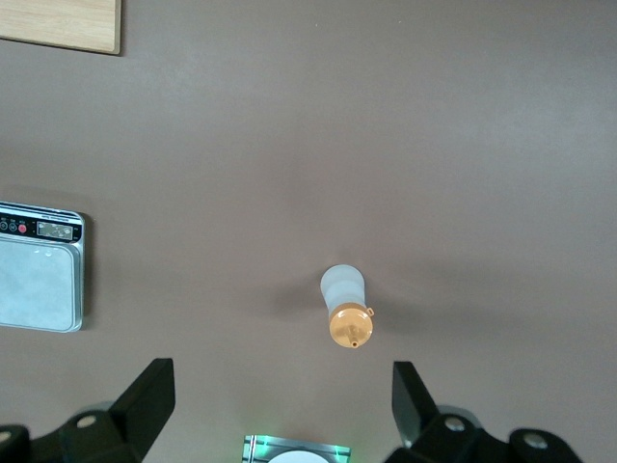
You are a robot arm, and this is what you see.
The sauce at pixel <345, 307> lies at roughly forty-six centimetres from the camera.
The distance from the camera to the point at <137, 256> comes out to sixty-one centimetres.
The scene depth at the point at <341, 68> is fifty-four centimetres.
